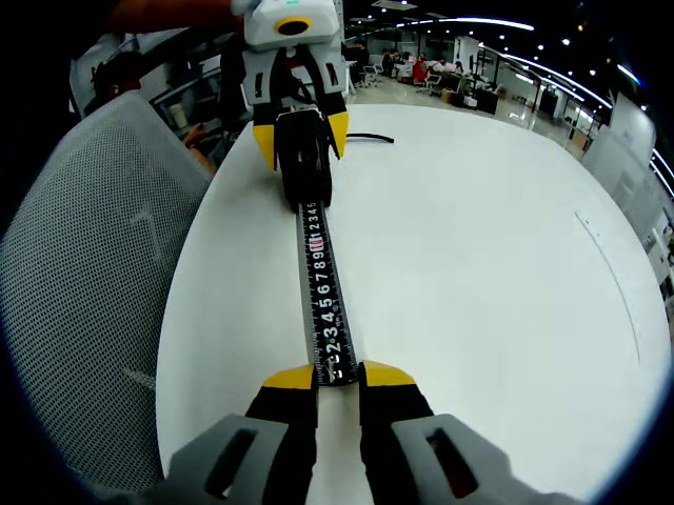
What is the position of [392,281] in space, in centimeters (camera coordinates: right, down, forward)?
(3.9, 1.6, 16.2)

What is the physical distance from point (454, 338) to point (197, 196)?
344mm

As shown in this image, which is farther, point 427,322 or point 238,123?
point 238,123

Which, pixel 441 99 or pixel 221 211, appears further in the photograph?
pixel 441 99

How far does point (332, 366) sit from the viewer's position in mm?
112

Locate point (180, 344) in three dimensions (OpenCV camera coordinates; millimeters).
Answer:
(-126, 67, 134)

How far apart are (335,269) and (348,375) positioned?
73mm

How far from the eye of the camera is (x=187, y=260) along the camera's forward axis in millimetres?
184

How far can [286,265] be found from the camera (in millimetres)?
175

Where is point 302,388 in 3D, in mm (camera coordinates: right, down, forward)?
(-16, 54, 82)

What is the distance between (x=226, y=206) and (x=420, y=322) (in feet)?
0.76

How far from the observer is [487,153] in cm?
30.7

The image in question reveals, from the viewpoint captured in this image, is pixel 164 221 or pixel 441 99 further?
pixel 441 99

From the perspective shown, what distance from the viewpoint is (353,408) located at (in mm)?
110

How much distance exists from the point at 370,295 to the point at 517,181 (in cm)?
31.5

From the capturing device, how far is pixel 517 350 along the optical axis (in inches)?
4.64

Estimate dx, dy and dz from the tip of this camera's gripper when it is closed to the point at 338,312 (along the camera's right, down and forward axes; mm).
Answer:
(-5, -30, 9)

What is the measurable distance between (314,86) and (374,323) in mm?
211

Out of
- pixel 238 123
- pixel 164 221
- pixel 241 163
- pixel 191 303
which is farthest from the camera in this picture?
pixel 238 123

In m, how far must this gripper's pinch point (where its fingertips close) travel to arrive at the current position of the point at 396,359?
0.03

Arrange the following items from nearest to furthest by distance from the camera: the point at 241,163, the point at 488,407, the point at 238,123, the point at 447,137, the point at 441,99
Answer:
1. the point at 488,407
2. the point at 241,163
3. the point at 447,137
4. the point at 238,123
5. the point at 441,99

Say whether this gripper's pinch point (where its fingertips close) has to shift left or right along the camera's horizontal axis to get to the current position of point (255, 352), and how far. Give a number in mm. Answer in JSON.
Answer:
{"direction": "left", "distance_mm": 61}

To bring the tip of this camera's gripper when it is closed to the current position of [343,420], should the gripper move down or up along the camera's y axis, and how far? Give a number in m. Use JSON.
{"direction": "down", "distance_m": 0.032}

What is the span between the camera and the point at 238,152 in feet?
1.07

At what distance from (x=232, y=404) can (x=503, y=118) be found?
16.801 feet

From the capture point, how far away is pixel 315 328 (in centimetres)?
12.8

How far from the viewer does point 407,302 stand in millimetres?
151
